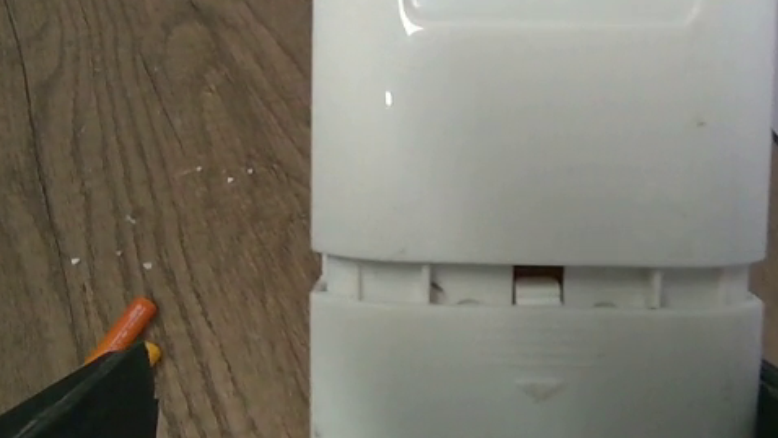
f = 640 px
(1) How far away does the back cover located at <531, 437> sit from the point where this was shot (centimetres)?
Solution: 7.3
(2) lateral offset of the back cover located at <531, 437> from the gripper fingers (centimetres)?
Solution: right by 0.9
